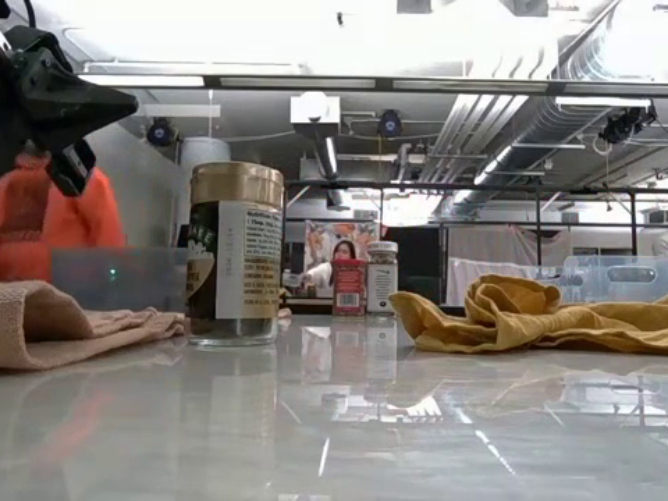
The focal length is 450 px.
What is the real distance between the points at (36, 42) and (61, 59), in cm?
3.0
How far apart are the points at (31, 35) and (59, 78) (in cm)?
6.6
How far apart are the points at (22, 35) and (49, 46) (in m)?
0.02
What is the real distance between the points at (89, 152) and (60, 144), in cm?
7.8
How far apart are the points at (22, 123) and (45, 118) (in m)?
0.03
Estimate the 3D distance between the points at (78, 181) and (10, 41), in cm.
12.7
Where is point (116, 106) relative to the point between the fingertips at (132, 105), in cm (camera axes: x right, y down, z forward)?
-0.9, 0.4, -1.0
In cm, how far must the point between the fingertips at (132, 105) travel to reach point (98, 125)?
3.4
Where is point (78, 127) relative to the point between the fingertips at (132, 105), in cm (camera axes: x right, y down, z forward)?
-4.1, 2.1, -0.9
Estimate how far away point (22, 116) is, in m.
0.37
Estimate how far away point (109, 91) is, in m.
0.38
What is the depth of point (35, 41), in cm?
39.7
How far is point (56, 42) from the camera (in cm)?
41.4
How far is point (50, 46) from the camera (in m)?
0.41
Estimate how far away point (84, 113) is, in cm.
37.0
